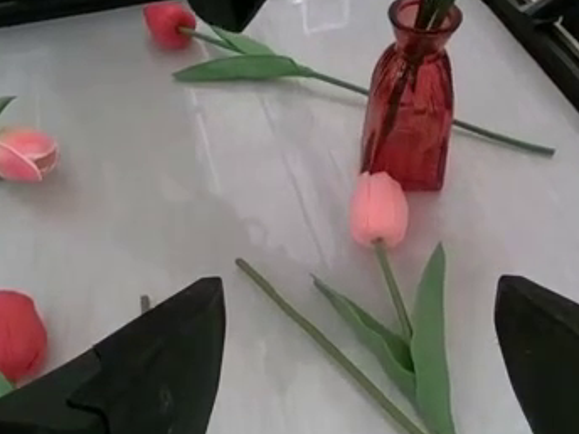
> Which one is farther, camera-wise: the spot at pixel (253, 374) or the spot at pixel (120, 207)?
the spot at pixel (120, 207)
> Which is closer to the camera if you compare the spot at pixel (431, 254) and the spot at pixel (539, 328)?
the spot at pixel (539, 328)
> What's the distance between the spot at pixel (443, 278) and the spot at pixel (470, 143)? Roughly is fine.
125 millimetres
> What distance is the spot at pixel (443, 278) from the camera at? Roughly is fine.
283 millimetres
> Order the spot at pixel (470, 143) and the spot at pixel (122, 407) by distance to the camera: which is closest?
the spot at pixel (122, 407)
